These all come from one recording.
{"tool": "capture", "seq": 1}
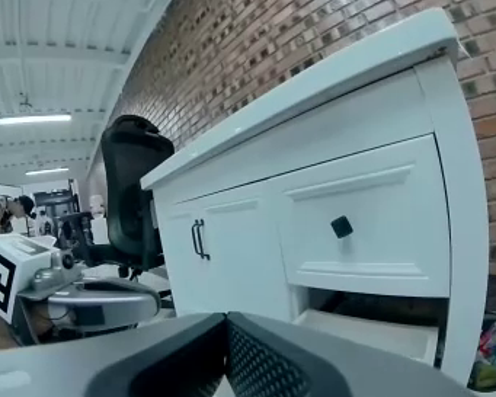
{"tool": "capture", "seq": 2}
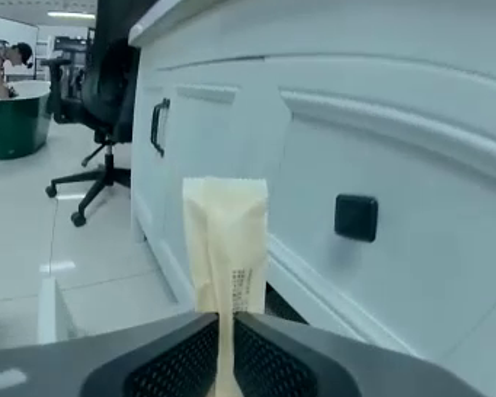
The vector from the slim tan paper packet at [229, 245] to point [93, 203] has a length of 121.1 cm.
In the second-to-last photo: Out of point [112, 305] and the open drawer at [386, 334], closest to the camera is point [112, 305].
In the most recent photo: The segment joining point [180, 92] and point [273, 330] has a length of 39.4 cm.
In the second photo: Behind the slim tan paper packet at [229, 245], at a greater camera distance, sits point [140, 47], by 46.2 cm.
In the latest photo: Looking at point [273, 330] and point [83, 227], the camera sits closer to point [273, 330].
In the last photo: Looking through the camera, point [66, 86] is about 74.9 cm away.
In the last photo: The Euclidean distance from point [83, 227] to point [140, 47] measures 77.7 cm.
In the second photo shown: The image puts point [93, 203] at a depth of 100.7 cm.
